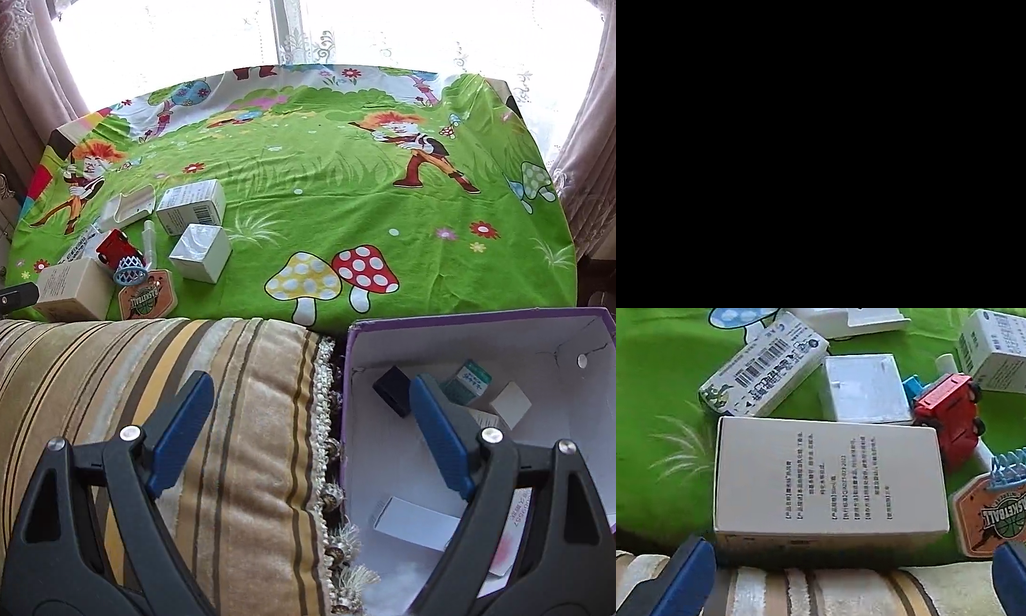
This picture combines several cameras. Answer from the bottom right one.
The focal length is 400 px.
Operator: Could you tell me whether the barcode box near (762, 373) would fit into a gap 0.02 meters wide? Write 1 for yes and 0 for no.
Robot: 0
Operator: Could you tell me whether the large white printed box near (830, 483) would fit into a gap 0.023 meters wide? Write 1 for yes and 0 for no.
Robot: 0
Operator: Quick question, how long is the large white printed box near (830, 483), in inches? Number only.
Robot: 3.8
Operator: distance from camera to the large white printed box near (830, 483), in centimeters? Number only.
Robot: 15.8
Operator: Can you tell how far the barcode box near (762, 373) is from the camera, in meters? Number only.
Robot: 0.207
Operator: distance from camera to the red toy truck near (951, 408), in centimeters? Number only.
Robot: 19.7
